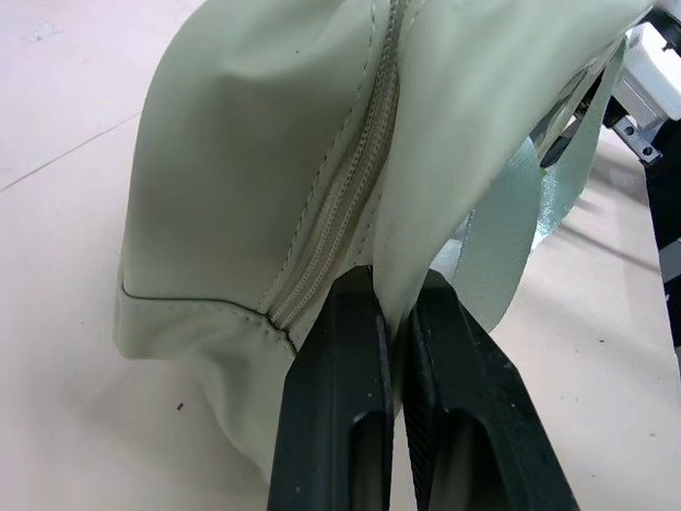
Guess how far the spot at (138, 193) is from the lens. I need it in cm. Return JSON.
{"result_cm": 9.9}
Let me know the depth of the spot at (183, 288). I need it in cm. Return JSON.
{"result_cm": 11.5}
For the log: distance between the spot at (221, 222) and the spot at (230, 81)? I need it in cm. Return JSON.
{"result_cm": 3.2}
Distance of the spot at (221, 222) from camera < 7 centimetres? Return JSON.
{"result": false}
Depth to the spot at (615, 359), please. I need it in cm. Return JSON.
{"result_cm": 24.0}
